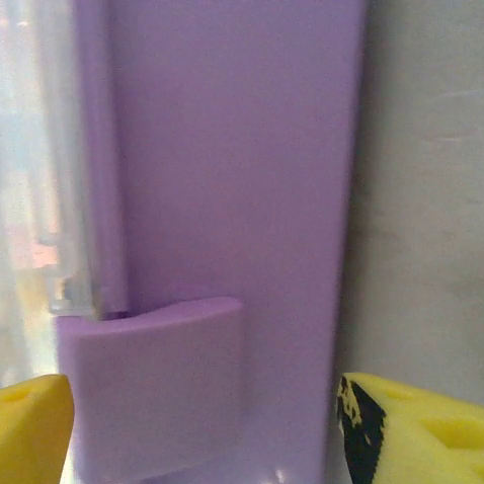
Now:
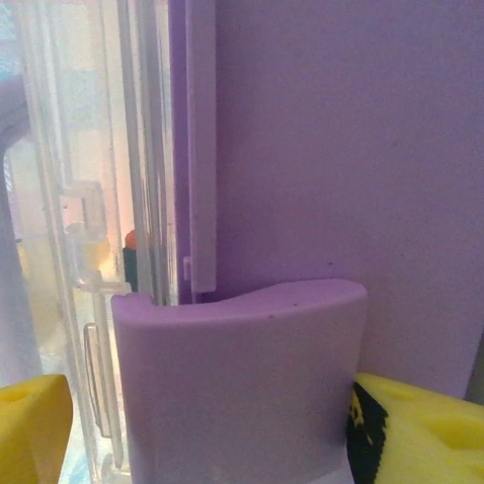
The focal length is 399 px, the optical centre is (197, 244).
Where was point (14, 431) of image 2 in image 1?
on the gripper
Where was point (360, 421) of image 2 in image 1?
on the gripper
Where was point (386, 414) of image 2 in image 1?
on the gripper
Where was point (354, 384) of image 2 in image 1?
on the gripper
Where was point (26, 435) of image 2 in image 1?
on the gripper
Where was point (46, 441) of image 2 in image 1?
on the gripper
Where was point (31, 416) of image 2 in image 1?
on the gripper
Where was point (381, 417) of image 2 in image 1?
on the gripper
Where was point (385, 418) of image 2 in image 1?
on the gripper
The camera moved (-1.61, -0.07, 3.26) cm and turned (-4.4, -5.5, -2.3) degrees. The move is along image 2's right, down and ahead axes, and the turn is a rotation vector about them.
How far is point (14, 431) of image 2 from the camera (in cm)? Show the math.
Match in image 1: it moves with the camera, so can't triangulate
Estimated depth ≈ 6.7 cm
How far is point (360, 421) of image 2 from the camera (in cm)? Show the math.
Match in image 1: it moves with the camera, so can't triangulate
Estimated depth ≈ 8.1 cm
